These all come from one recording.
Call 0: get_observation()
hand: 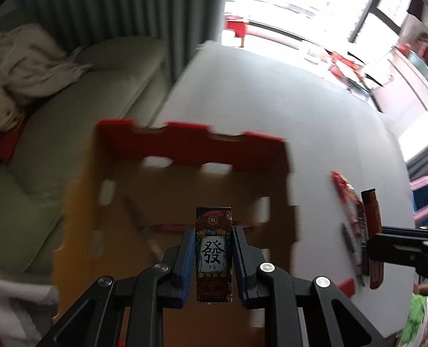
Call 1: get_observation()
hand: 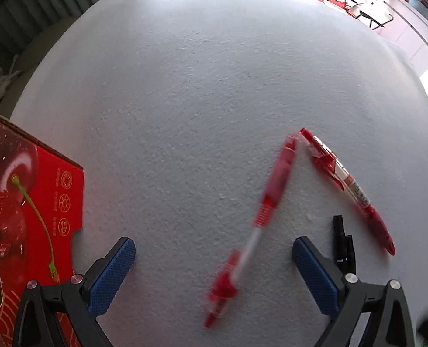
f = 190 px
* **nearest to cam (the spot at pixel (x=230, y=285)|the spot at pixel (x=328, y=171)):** The spot at pixel (x=230, y=285)
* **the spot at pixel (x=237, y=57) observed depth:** 14 cm
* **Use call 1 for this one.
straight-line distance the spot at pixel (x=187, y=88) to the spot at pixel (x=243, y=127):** 5 cm
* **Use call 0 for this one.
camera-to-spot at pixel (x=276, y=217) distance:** 23 cm
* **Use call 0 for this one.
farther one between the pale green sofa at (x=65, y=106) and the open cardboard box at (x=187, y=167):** The pale green sofa
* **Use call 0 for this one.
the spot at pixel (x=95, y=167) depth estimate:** 20 cm
